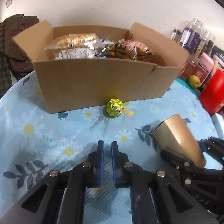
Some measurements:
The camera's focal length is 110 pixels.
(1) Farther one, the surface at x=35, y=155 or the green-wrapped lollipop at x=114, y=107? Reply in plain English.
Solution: Looking at the surface at x=35, y=155 and the green-wrapped lollipop at x=114, y=107, the one further back is the green-wrapped lollipop at x=114, y=107.
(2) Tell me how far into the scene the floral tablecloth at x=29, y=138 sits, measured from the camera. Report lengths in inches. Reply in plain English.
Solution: From where the picture was taken, the floral tablecloth at x=29, y=138 is about 4.1 inches away.
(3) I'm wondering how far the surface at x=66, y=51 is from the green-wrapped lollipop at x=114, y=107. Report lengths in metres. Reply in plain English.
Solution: The straight-line distance between the green-wrapped lollipop at x=114, y=107 and the surface at x=66, y=51 is 0.131 metres.
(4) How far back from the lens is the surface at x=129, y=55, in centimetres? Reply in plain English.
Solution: The range from the camera to the surface at x=129, y=55 is 18.1 centimetres.
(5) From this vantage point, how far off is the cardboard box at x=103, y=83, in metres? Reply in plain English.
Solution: From the lens, the cardboard box at x=103, y=83 is about 0.123 metres away.
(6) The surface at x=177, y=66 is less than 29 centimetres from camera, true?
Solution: yes
